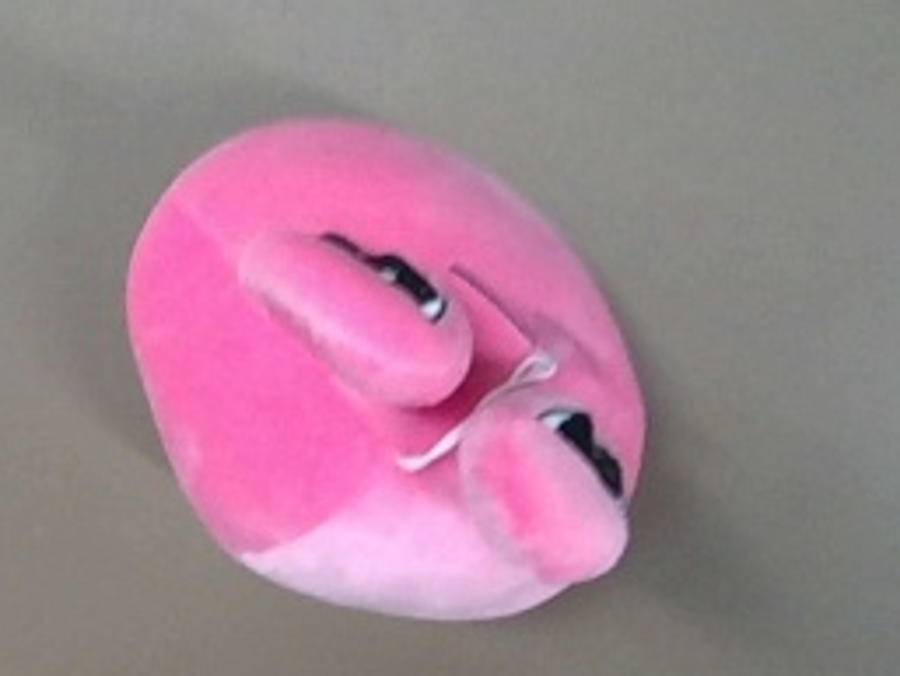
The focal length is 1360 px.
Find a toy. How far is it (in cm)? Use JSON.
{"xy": [379, 355], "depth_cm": 33.2}
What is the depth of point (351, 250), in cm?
35.8
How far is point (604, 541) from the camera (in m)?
0.346
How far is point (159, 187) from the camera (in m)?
0.513
